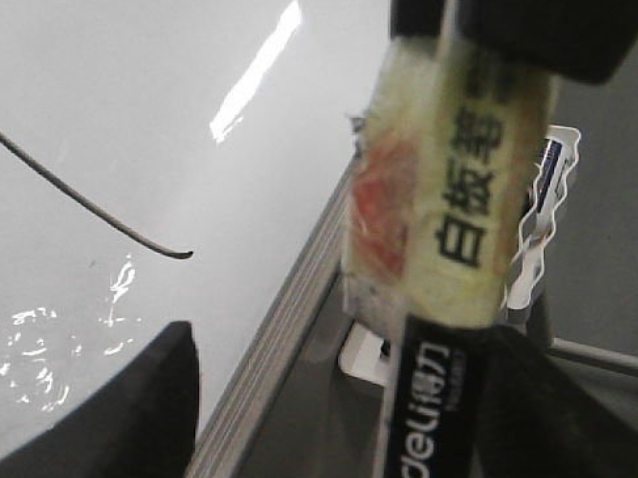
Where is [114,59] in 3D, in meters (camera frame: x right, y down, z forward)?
(-0.084, -0.074, 0.264)

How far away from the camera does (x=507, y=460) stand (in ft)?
0.38

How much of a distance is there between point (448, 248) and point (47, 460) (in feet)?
0.19

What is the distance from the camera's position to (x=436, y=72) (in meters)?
0.09

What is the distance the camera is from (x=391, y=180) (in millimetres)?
93

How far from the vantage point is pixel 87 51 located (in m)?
0.26

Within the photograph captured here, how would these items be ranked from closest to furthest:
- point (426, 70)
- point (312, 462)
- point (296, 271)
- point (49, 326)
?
point (312, 462), point (426, 70), point (49, 326), point (296, 271)

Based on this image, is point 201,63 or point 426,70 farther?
point 201,63

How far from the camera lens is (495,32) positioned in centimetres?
8.9

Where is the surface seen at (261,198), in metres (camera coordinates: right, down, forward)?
(-0.025, -0.018, 0.284)

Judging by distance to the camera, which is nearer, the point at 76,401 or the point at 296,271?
the point at 76,401

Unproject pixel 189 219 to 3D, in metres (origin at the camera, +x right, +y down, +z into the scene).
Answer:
(-0.053, -0.008, 0.268)

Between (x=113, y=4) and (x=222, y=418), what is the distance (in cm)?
17.5

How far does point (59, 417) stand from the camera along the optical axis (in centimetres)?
23.8

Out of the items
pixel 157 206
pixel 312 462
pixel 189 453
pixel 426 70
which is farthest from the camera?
pixel 157 206

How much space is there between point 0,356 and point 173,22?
150mm

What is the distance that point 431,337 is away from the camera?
3.65 inches

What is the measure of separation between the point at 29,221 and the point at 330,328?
127 millimetres

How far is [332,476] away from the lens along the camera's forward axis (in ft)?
0.23

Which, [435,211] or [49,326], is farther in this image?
[49,326]

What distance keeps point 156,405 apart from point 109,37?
0.20 metres

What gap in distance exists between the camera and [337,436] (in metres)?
0.10

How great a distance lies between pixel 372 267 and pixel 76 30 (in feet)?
0.69
